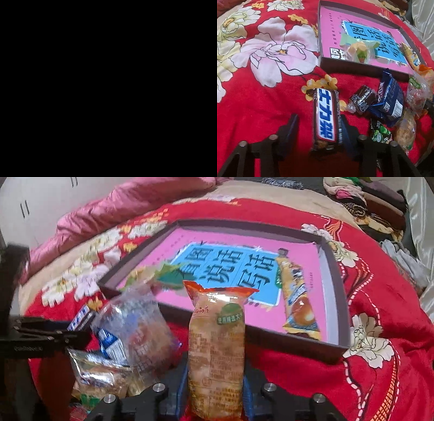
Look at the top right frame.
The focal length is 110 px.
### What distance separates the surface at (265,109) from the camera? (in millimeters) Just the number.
103

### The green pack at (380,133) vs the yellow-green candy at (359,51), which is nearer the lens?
green pack

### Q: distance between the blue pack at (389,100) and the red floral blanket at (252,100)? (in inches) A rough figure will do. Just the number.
7

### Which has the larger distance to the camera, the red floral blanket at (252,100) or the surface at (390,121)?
surface at (390,121)

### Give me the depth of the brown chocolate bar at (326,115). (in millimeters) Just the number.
104

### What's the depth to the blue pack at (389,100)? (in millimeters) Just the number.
122

